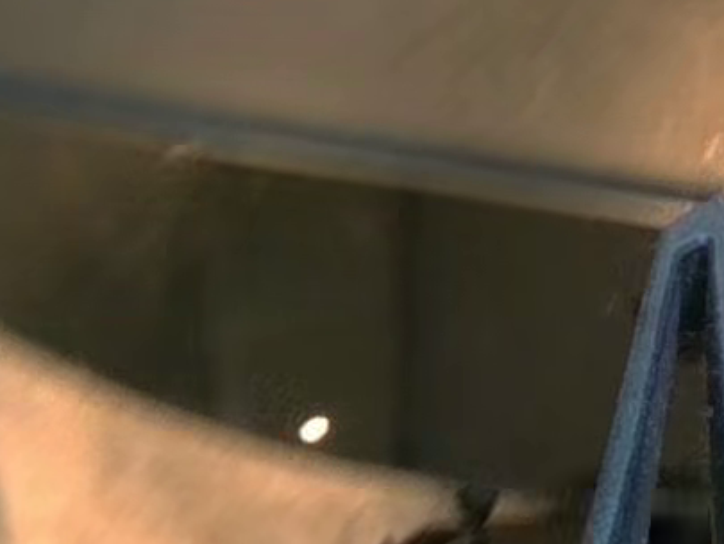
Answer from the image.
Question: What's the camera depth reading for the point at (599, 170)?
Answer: Roughly 33.1 centimetres.

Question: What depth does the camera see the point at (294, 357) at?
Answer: Roughly 40.6 centimetres.

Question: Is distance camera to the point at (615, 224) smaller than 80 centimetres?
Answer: Yep.

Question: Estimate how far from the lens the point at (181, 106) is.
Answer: Roughly 38.7 centimetres.

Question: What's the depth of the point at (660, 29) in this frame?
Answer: Roughly 30.8 centimetres.

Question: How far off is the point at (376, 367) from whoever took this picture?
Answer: Roughly 39.3 centimetres.

